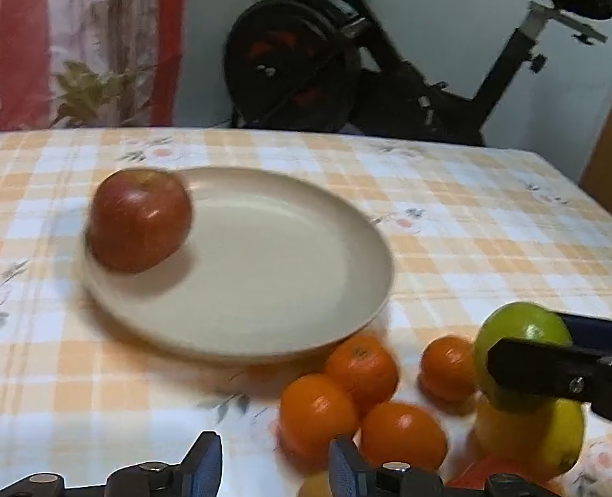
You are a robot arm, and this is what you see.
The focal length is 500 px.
(1) I'd like to know which is nearer the camera: the spot at pixel (280,439) or the spot at pixel (15,276). Tell me briefly.
Solution: The spot at pixel (280,439) is the nearer one.
(2) Report the depth value at the spot at pixel (180,256). No need to be exact. Tell me briefly.
Solution: 13 inches or so.
(3) Which is closer to the camera if you compare the spot at pixel (106,116) and the spot at pixel (139,394)? Tell me briefly.
Solution: The spot at pixel (139,394).
(4) For this image, determine the depth of the spot at pixel (551,39). No need to be exact. Tell me briefly.
Solution: Depth: 49 inches.
(5) Give me the range from the camera to the spot at pixel (465,165). No need to be exact. Tell me briefly.
Solution: 22 inches.
